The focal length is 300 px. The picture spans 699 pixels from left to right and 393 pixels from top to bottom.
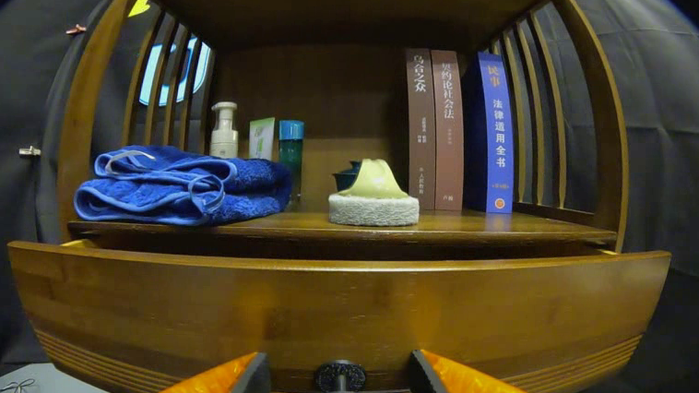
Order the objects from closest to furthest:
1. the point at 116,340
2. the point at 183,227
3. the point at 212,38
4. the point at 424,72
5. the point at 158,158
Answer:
the point at 116,340
the point at 183,227
the point at 158,158
the point at 424,72
the point at 212,38

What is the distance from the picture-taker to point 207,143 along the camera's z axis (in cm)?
51.5

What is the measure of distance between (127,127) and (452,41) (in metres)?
0.574

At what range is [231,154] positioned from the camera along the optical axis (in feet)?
1.450

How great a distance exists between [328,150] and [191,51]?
0.342 m

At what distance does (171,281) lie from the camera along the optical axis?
12.4 cm

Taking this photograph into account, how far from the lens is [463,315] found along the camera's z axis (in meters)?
0.129

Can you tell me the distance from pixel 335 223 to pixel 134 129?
0.296 m

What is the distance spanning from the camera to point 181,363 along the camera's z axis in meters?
0.121

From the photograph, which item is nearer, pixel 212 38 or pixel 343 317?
pixel 343 317

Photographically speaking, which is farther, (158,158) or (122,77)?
(122,77)

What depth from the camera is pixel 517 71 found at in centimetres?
40.0

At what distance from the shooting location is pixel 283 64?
538 mm

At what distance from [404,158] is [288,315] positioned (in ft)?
1.521

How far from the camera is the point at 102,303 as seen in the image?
121mm

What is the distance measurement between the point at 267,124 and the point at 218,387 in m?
0.429

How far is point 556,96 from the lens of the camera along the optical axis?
0.990 ft

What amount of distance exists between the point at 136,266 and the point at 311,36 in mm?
558

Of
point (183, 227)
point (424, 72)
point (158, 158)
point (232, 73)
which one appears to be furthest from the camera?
point (232, 73)

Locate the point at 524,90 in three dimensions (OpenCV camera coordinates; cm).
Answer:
(28.1, -20.8, 40.5)

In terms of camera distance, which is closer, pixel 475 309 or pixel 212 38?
pixel 475 309

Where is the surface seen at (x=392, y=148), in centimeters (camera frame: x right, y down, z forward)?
(7.8, -10.3, 54.7)

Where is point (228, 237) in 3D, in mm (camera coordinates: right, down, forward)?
(-85, 31, 199)
